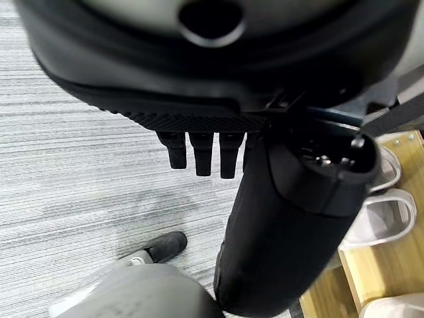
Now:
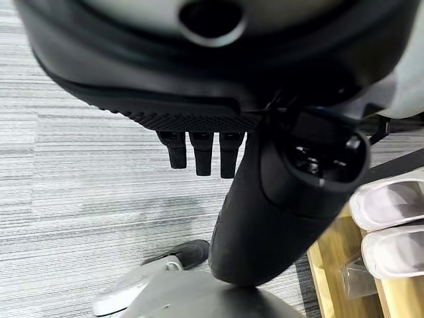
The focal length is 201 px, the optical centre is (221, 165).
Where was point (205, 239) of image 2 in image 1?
[181, 230]
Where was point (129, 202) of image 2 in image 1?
[95, 200]
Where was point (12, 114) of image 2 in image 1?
out of view
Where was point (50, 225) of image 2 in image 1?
[11, 232]
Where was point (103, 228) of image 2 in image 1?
[69, 230]
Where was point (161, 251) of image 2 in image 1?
[135, 247]
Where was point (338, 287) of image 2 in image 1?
hidden
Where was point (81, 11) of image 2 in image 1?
on the gripper
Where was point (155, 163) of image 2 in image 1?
[119, 157]
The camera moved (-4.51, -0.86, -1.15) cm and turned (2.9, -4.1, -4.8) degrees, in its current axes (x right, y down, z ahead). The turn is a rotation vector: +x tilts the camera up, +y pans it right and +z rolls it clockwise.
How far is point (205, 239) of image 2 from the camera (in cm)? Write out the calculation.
Match in image 1: (181, 230)
Lens distortion: small
Without the rotation = (181, 230) rotated by (-2.9, 4.1, 4.8) degrees = (189, 238)
Parallax in x = 189 - 205 = -16 px
Pixels from centre = 189 - 221 = -32 px
Depth = (focal length * move right - pixels from centre * move ahead) / parallax = (201 * (-4.51) - (-32) * (-1.15)) / (-16) = (-906.51 - 36.8) / (-16) = -943.31 / (-16) = 59.0 cm
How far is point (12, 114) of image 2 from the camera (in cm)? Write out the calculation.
Match in image 1: out of view, so can't triangulate
Depth by eye ≈ 53.2 cm
